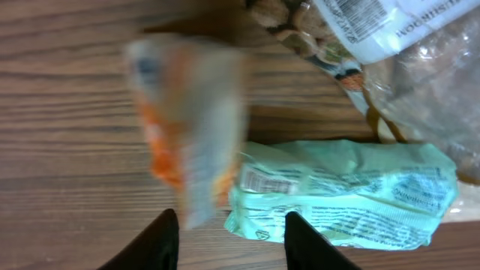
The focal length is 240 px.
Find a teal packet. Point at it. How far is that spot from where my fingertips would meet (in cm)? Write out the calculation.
Where the fingertips would meet: at (237, 223), depth ≈ 9.5 cm
Teal packet: at (372, 192), depth ≈ 12.6 cm
Forward = object depth − fingertip depth = 12.6 − 9.5 = 3.1 cm
Right of the fingertips ≈ 7.0 cm
Down from the fingertips ≈ -0.4 cm
Total distance = √(forward² + right² + down²) = √(3.1² + 7.0² + (-0.4)²) = 7.7 cm
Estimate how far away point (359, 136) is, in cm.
14.4
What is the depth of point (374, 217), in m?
0.134
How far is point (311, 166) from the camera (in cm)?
12.6
